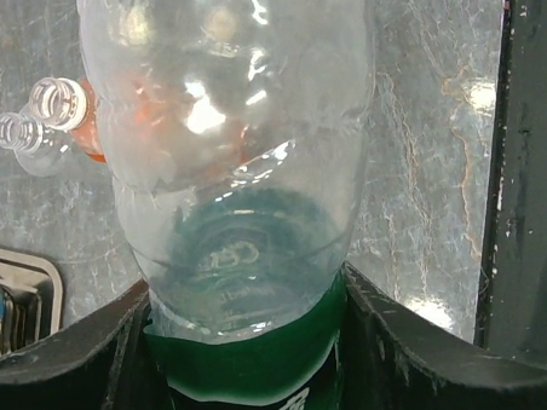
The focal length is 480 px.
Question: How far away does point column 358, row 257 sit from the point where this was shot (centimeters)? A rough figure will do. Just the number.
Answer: 42

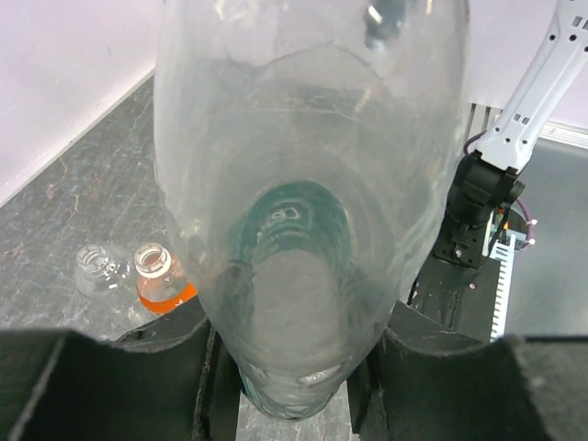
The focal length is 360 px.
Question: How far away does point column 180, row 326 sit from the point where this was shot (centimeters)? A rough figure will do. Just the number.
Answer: 8

